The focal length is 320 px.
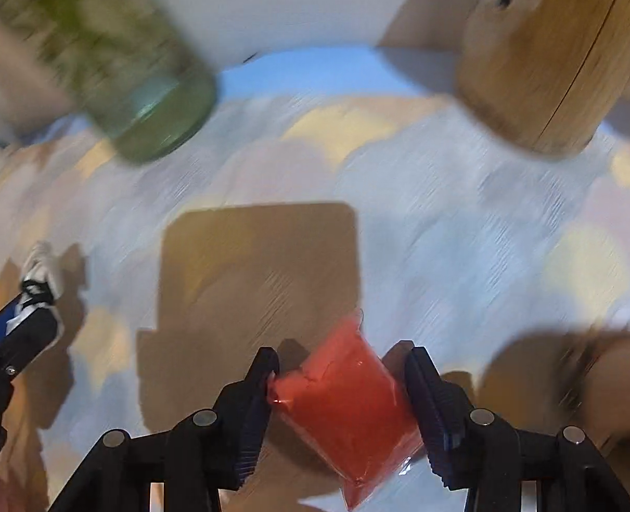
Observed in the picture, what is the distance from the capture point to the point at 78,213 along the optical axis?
0.596ft

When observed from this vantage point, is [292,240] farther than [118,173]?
No

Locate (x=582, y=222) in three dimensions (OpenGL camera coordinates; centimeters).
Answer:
(12.8, 1.8, -11.4)

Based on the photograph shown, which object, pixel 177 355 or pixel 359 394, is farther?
pixel 177 355

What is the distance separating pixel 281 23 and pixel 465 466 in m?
0.26

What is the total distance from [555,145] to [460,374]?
0.13m

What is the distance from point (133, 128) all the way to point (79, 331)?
13.2 cm

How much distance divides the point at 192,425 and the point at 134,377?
0.09m

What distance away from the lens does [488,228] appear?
0.405 feet

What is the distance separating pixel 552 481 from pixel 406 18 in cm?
24.9

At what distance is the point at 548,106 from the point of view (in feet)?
0.37

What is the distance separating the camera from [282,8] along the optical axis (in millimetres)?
173

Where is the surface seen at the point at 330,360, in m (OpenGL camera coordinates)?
(0.005, -0.033, -0.097)

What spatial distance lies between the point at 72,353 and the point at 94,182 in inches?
4.60

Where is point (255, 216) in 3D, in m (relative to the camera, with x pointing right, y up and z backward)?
(-0.028, 0.019, -0.147)

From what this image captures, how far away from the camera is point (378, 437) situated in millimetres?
86

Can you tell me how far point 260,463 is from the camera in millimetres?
116

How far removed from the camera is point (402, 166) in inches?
5.49

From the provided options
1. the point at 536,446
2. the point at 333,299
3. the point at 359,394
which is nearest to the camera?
the point at 536,446

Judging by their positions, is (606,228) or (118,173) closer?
(606,228)

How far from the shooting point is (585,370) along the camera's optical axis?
88 mm

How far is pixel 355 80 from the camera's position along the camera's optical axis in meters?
0.17

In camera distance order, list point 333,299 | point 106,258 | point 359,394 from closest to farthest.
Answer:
point 359,394, point 333,299, point 106,258
